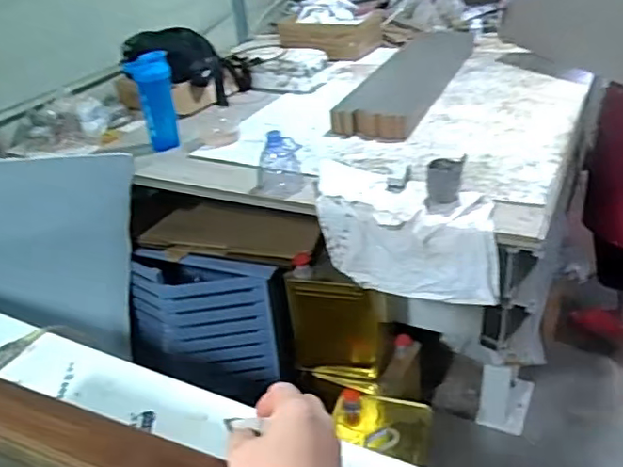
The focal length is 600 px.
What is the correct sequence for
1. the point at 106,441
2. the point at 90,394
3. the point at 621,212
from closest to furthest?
the point at 106,441 < the point at 90,394 < the point at 621,212

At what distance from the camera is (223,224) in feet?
5.023

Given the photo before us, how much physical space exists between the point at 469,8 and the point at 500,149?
1.409 m

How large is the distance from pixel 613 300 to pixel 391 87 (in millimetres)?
1059

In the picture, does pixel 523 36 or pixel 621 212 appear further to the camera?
pixel 523 36

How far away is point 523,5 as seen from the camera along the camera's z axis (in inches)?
72.74

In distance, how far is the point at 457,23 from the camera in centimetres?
237.8

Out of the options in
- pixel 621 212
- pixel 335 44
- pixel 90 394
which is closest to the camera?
pixel 90 394

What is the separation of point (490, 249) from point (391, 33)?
56.73 inches

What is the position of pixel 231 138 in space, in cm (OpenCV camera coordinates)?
(-19.9, -23.4, 148.3)

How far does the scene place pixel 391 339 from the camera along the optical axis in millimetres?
1594

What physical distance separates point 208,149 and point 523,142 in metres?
0.736

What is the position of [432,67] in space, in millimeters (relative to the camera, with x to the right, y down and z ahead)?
(404, -555, 2006)

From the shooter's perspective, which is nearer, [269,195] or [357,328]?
[269,195]

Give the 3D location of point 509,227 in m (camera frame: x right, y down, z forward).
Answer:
(0.345, -0.011, 1.045)

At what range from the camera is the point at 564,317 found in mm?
2154

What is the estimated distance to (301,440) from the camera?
0.387 meters

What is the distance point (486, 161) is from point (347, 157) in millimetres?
304

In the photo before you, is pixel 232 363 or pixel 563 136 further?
pixel 232 363

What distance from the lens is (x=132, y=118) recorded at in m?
1.705

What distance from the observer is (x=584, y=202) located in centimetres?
190.3

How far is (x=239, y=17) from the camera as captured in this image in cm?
237.3

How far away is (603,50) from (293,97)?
2.857 ft
